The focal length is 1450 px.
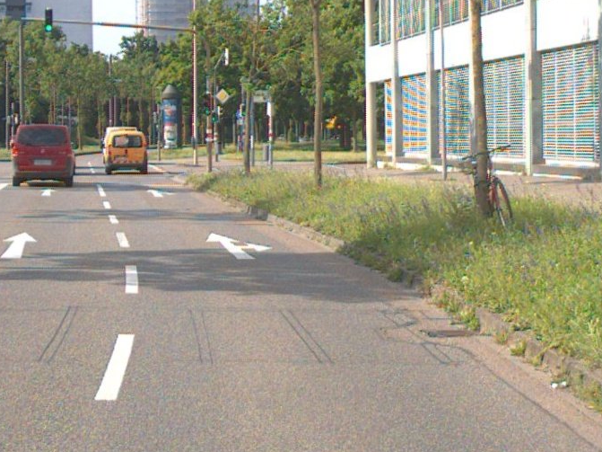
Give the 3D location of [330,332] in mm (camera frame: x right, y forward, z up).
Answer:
(240, 11978, -830)

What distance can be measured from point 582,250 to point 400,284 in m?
2.54

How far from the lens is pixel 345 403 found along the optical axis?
868 centimetres

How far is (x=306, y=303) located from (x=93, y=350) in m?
3.62

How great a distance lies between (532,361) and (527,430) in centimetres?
260

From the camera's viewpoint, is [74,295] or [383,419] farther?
[74,295]

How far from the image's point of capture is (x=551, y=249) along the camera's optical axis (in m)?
14.2

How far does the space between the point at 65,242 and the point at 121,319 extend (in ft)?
29.7

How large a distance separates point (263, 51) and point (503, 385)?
36155 millimetres

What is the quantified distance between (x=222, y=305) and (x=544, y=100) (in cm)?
2483

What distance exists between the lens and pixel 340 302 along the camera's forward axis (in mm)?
14108

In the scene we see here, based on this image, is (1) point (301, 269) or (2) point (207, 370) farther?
(1) point (301, 269)

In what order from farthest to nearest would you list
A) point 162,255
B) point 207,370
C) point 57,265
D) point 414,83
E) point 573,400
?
point 414,83 → point 162,255 → point 57,265 → point 207,370 → point 573,400

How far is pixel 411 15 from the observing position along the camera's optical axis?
166ft

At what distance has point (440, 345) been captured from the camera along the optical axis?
11.4 meters

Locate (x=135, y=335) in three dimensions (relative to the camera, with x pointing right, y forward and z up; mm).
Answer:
(-1314, 11564, -824)

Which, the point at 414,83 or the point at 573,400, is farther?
the point at 414,83

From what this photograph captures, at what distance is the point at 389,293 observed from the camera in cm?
1490

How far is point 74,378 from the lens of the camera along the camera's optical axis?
9.36 meters

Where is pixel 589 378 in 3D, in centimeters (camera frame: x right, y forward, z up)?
(181, 923, -91)

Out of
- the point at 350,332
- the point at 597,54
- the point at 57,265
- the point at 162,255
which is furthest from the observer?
the point at 597,54

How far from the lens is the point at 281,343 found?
11.2 m

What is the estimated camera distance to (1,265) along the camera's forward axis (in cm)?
1733
